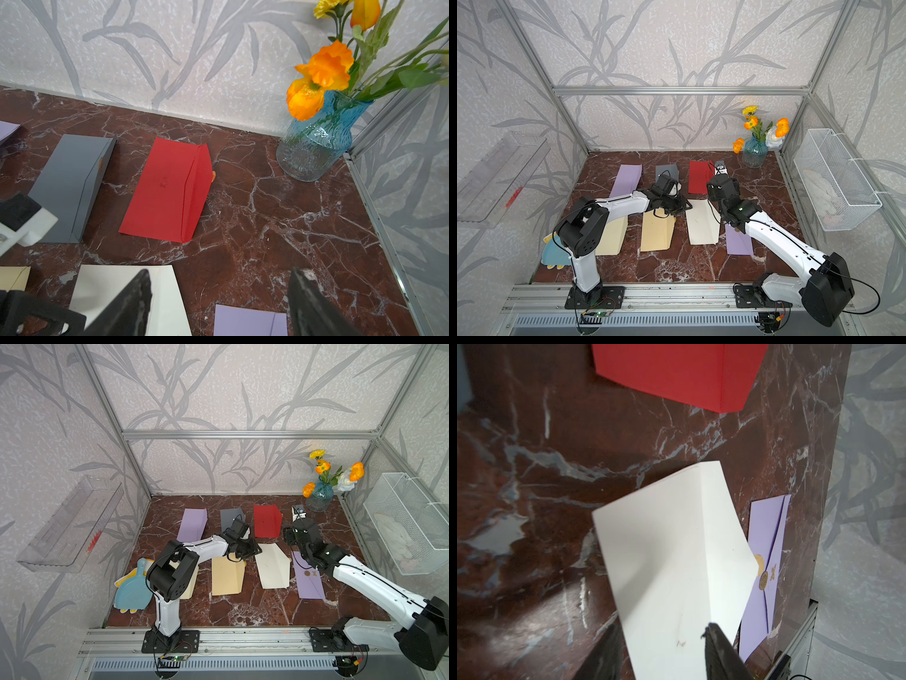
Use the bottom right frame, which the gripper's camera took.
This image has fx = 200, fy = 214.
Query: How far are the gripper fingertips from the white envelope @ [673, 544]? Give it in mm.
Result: 70 millimeters
